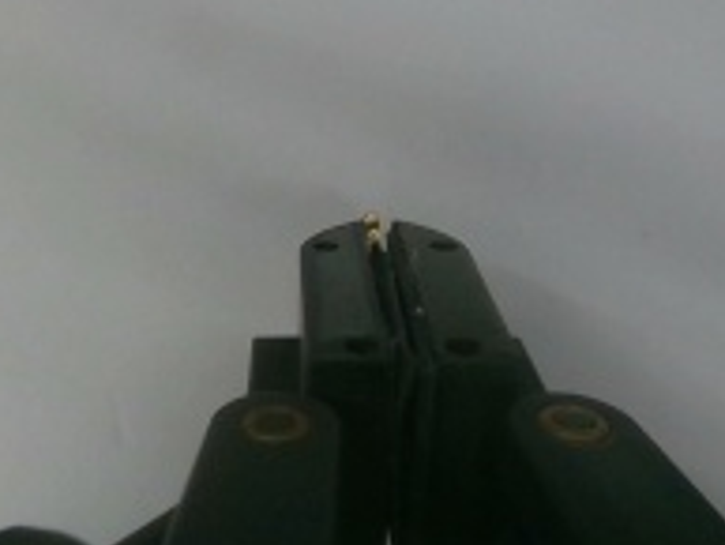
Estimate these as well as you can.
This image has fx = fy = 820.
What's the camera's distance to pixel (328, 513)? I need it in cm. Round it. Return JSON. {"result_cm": 6}
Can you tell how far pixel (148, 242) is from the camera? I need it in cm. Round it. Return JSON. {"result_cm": 14}
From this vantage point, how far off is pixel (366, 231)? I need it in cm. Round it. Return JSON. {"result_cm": 11}
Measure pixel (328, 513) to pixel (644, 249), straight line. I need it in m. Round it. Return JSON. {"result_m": 0.10}
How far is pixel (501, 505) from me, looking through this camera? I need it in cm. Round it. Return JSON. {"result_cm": 8}
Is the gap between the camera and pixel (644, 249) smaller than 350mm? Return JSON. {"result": true}
